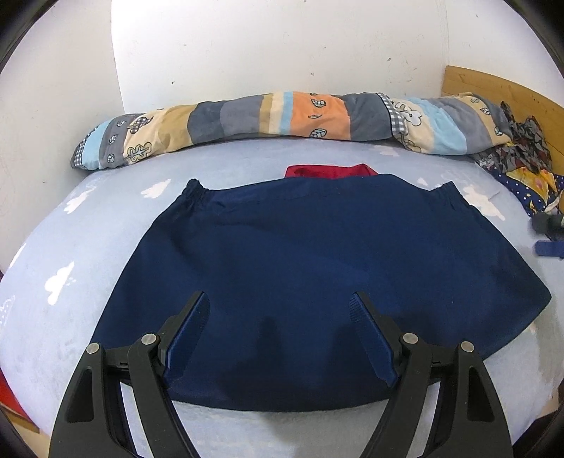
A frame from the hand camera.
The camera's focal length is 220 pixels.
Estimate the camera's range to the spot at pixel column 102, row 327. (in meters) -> 0.155 m.
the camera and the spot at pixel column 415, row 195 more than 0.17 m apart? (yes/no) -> Yes.
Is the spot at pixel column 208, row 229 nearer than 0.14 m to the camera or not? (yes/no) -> No.
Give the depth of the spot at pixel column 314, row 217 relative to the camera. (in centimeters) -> 28.2 cm.
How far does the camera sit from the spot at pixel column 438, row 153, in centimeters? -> 50.4 cm.
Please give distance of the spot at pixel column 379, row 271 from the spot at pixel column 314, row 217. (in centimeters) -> 11.2 cm.
